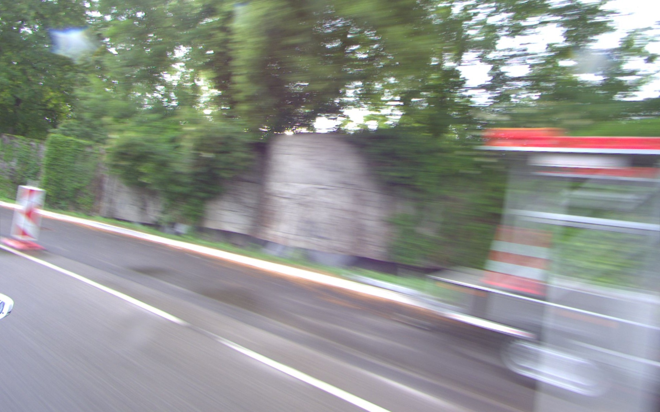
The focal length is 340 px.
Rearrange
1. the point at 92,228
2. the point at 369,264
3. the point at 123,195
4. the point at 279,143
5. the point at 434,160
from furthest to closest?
the point at 123,195 → the point at 92,228 → the point at 279,143 → the point at 434,160 → the point at 369,264

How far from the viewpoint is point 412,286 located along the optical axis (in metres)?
7.09

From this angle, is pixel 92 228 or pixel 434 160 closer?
pixel 434 160

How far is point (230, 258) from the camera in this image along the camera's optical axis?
895 cm

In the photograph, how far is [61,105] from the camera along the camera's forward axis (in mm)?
29341

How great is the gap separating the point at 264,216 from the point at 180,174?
3.45 m

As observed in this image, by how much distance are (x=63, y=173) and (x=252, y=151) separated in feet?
43.9

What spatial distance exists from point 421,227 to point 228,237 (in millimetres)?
6459

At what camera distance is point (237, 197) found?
491 inches

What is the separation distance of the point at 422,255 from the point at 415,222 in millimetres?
1084

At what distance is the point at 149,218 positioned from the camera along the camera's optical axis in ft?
57.7

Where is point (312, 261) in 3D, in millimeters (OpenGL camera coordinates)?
(-527, -1228, -9288)

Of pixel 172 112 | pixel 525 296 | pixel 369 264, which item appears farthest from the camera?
pixel 172 112

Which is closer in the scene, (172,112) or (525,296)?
(525,296)

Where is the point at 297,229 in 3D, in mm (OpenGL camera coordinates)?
(-1032, -415, -10184)

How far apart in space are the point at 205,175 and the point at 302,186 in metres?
4.03

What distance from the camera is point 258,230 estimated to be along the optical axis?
1273 centimetres

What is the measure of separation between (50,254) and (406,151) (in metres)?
8.95

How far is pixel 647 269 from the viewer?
391cm

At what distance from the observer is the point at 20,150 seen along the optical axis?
20720 mm

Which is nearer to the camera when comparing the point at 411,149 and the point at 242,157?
the point at 411,149

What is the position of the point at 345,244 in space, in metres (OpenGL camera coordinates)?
(0.42, -0.83, -9.91)

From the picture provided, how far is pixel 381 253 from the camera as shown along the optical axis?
404 inches
